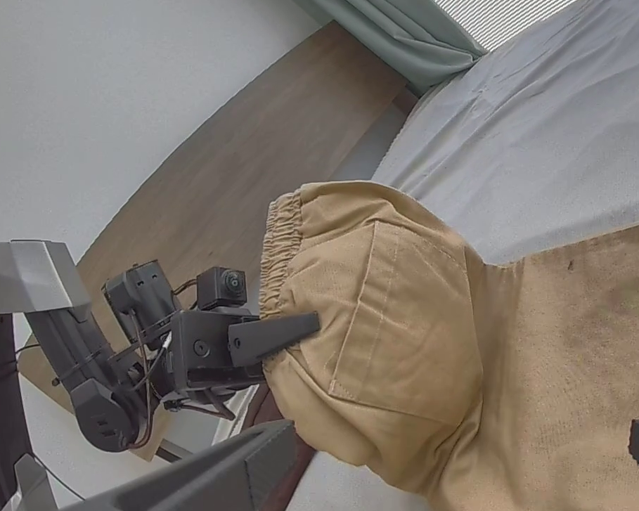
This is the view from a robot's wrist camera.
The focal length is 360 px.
pixel x=562, y=214 vs pixel x=252, y=73 farther	pixel x=252, y=73
depth to pixel x=403, y=505 (millimeters)	273
pixel x=560, y=1 z-depth (millimeters)	821
pixel x=625, y=389 depth from viewpoint (millimeters)	163
depth to pixel x=535, y=8 (millimeters)	890
viewer distance to pixel x=181, y=396 (millimeters)	293
